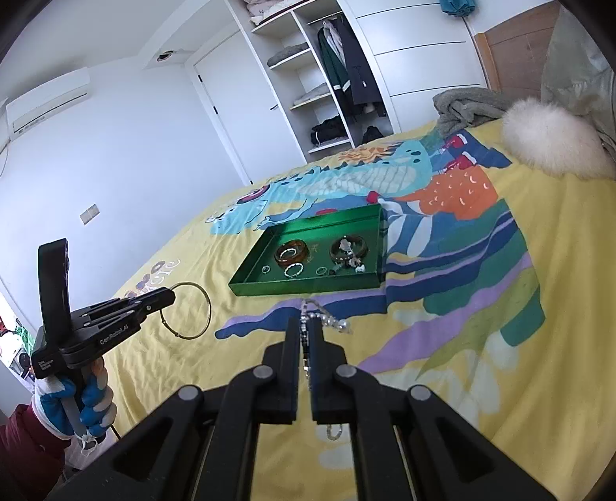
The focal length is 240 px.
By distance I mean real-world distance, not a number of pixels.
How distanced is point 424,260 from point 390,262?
5.6cm

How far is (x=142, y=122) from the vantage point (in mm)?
1657

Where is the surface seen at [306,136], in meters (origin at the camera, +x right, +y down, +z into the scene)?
(-0.007, -0.914, 1.795)

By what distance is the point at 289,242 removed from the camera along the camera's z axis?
22.18 inches

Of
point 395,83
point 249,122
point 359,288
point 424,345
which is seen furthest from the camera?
point 249,122

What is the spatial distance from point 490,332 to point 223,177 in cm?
279.0

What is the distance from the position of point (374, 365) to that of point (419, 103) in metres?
1.567

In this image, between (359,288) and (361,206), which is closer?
(359,288)

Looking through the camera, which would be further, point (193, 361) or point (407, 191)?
point (407, 191)

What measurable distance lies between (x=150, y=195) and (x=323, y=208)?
1.858 meters

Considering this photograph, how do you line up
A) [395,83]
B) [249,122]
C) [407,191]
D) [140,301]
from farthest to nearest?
[249,122], [395,83], [407,191], [140,301]

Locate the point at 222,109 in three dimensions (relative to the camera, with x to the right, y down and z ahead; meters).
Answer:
(-0.955, -1.601, 2.268)

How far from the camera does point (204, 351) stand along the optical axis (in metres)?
0.395

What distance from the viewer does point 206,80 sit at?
6.774 feet

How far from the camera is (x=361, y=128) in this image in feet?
5.633

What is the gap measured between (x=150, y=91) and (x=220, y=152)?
1151 millimetres

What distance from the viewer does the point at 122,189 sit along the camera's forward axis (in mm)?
1538

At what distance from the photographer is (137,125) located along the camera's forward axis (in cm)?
161.7

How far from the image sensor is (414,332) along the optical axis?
0.264 m

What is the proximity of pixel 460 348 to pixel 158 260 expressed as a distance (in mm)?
1156

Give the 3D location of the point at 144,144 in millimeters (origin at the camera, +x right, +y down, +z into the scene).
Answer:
(-1498, -997, 1707)

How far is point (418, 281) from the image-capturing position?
1.072ft
